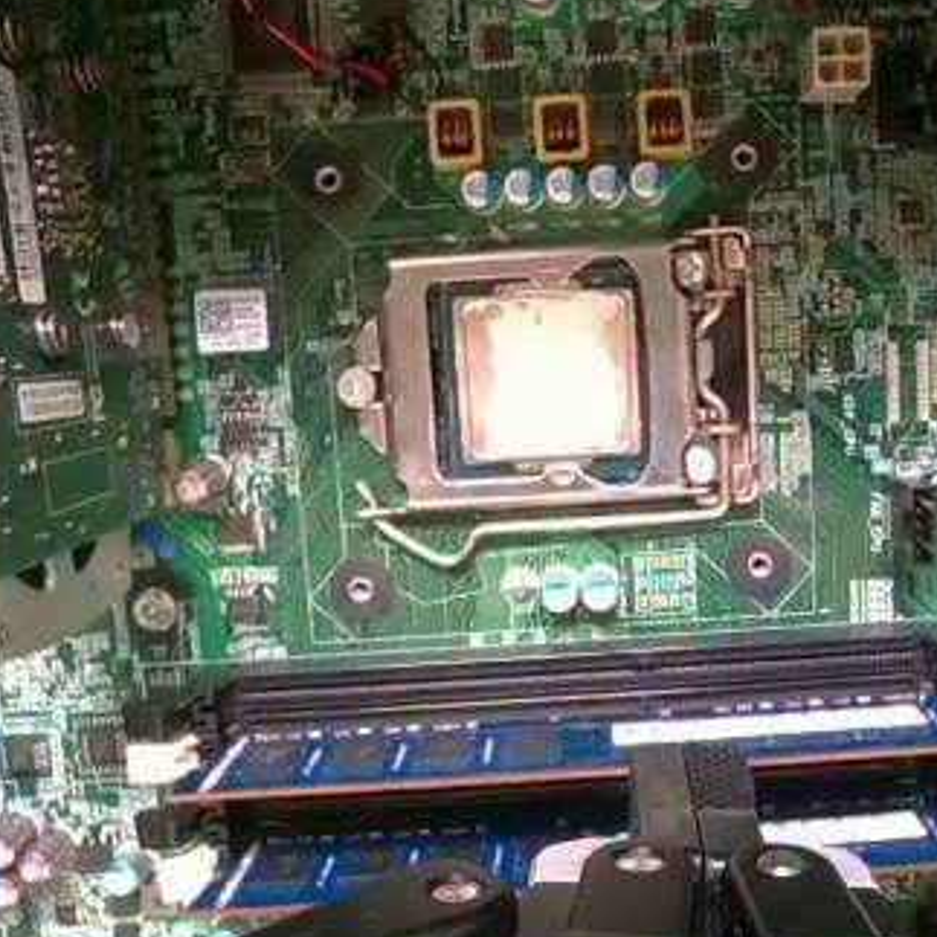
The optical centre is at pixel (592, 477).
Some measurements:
Query: Report x, y, z in inches for the CPU socket, relative to the camera, with axes x right, y down, z forward.
Result: -0.2, -0.6, 8.2
